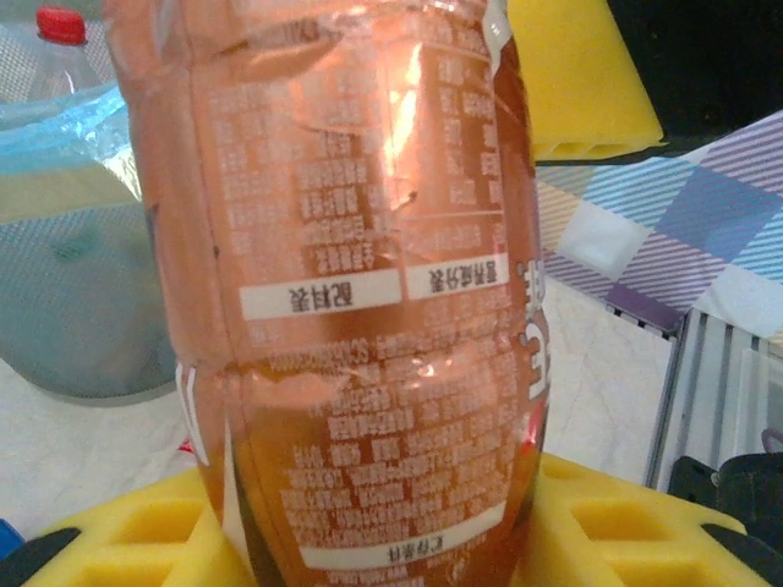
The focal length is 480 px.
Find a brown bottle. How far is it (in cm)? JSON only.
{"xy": [333, 152], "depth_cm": 5.1}
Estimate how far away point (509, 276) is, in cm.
6.2
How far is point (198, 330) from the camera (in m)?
0.060
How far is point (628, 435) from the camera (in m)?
0.458
